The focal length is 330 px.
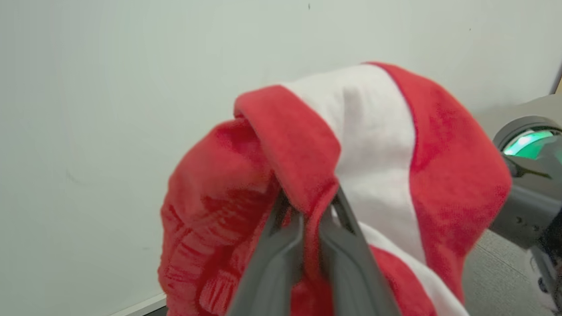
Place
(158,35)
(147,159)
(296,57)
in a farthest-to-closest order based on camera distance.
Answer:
1. (296,57)
2. (147,159)
3. (158,35)

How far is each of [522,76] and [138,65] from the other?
1327mm

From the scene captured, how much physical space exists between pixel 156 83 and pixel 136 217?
0.232 metres

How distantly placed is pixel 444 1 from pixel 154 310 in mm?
942

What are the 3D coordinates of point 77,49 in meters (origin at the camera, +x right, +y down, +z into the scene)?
(-0.254, -0.136, 0.418)

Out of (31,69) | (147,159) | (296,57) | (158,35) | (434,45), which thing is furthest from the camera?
(434,45)

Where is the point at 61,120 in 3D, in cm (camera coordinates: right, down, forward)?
(-28.8, -5.0, 44.1)

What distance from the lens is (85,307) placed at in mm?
583

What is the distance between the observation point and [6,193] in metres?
0.441

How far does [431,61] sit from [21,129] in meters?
0.848

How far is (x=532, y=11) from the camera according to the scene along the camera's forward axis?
989mm

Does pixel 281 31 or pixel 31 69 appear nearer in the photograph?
pixel 31 69

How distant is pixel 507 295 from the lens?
42.4 cm

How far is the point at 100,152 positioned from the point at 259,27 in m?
0.309

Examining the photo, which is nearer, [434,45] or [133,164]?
[133,164]

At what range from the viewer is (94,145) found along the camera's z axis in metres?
0.476

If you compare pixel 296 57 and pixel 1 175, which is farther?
pixel 296 57

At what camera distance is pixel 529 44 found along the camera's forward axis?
1.079 m

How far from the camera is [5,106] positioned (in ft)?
1.319

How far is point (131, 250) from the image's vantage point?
1.917 feet

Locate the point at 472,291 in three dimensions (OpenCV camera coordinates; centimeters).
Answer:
(27.7, 19.5, 45.2)

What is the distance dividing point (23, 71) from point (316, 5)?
0.443m

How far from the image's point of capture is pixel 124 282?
60.5 centimetres
